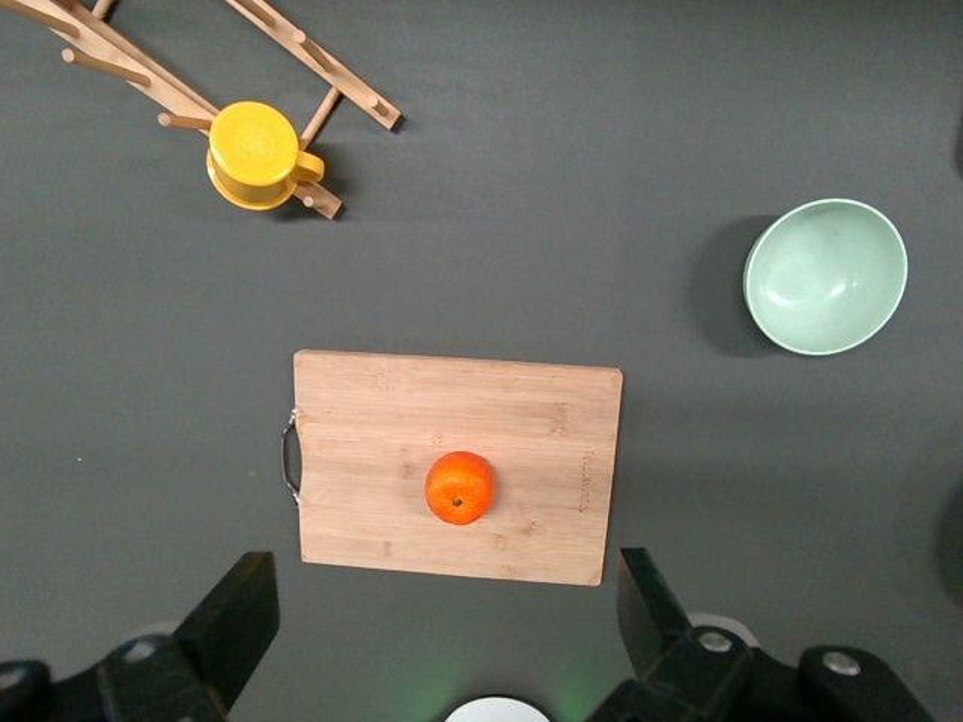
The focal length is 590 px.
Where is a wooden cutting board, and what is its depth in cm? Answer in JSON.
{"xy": [379, 414], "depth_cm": 59.6}
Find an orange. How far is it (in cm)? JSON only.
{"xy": [459, 482], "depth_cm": 54.9}
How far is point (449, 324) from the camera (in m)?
0.583
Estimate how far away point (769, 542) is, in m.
0.612
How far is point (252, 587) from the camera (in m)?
0.135
